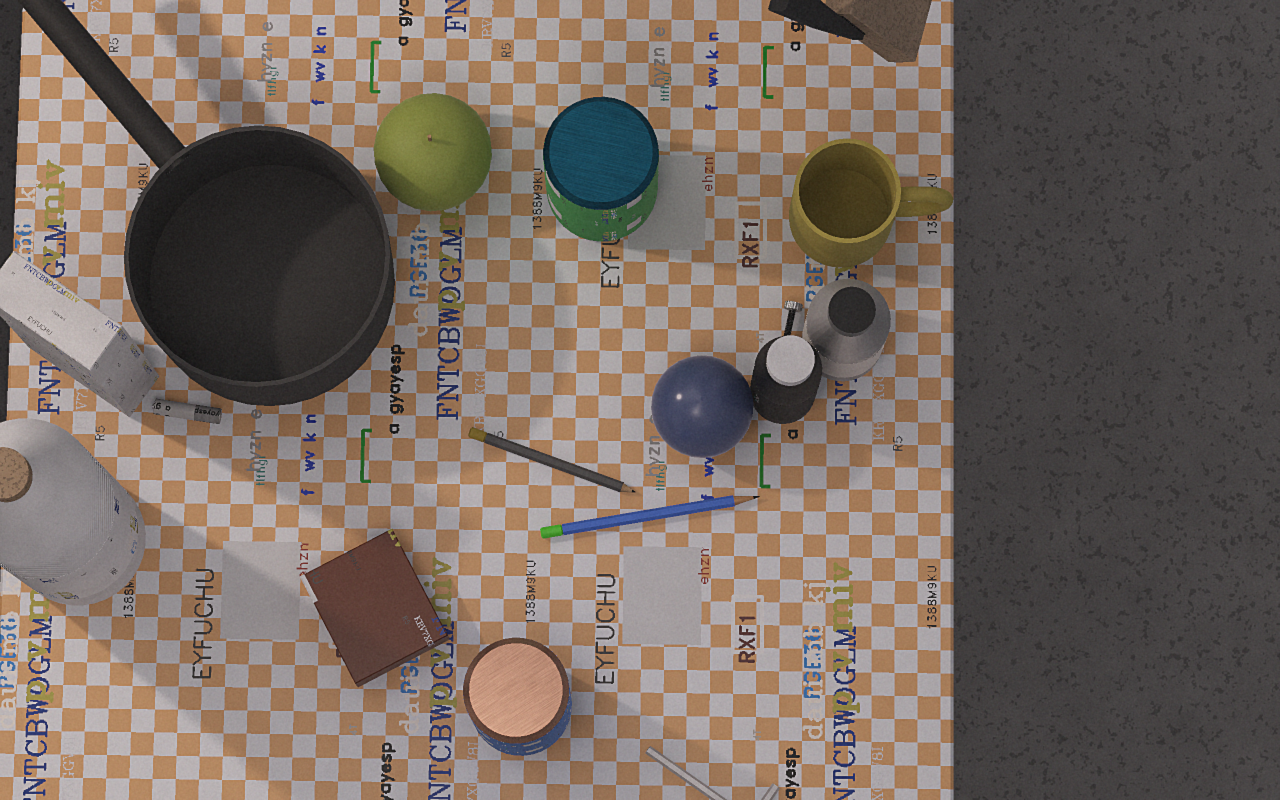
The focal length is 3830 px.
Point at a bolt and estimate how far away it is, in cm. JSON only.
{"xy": [791, 315], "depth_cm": 253.1}
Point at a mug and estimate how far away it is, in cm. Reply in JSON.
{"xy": [853, 202], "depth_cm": 254.7}
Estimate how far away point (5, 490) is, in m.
2.205
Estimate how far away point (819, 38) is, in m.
2.569
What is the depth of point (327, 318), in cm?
253.4
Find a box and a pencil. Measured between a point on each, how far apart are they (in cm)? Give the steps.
Box: at (374, 608), depth ≈ 247.9 cm
Pencil: at (643, 515), depth ≈ 251.1 cm
Difference in the image plane ≈ 18.4 cm
Depth difference = 251.1 − 247.9 = 3.2 cm
Straight-line distance = √(difference in the image plane² + depth difference²) = √(18.4² + 3.2²) = 18.7 cm
